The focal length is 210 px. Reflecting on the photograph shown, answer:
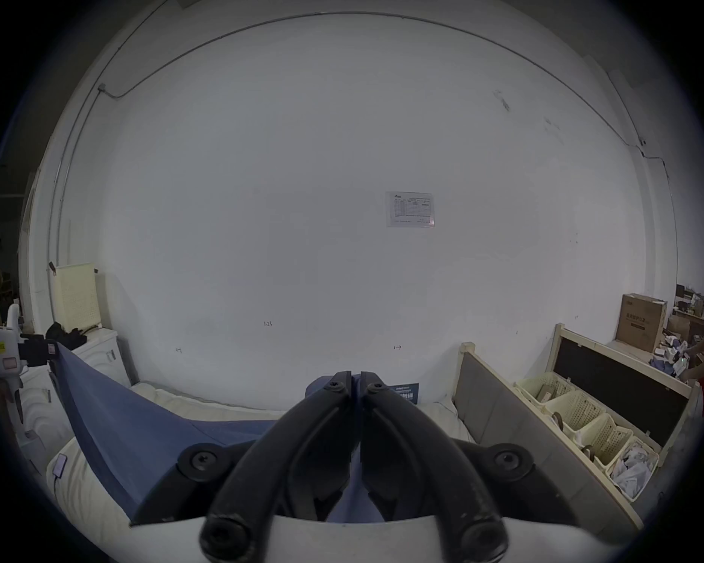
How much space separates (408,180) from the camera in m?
0.877

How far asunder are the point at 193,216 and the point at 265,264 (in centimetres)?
49.2

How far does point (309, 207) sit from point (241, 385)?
3.138ft

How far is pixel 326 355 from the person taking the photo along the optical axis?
0.954m

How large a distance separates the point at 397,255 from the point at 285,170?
2.079 ft

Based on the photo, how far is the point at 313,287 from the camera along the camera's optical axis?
3.019 feet

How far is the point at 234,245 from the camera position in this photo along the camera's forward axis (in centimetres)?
88.6

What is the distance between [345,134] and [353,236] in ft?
1.636

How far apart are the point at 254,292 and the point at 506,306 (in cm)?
127.1

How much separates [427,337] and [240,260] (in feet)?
3.099

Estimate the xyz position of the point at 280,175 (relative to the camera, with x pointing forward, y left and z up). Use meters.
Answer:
(0.859, 0.324, 0.479)

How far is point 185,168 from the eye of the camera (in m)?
0.823

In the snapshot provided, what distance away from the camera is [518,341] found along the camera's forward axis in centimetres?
97.3

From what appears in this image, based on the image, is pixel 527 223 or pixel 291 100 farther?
pixel 527 223

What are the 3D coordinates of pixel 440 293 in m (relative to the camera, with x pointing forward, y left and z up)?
(0.934, -0.410, -0.056)

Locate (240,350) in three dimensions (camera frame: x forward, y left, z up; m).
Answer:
(0.938, 0.555, -0.344)

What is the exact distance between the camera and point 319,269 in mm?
913

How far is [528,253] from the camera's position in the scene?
92.0 centimetres

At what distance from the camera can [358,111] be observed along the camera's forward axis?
2.722ft
